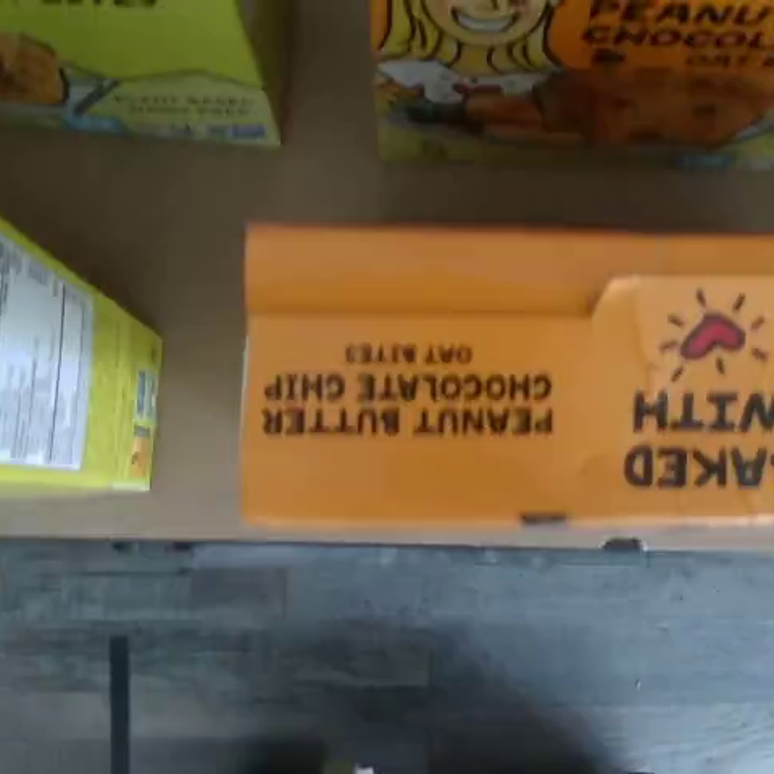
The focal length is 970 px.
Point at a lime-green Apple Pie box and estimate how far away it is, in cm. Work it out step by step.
Pixel: (28, 349)
Endpoints: (26, 486), (41, 248)
Span in pixels = sqrt((41 - 26)**2 + (486 - 248)**2) = 238 px
Physical span ~ 4.9 cm
Depth = focal length * physical span / span in pixels = 970 * 4.9 / 238 = 20.0 cm
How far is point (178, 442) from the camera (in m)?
0.303
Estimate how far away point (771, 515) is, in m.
0.160
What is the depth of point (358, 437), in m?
0.157
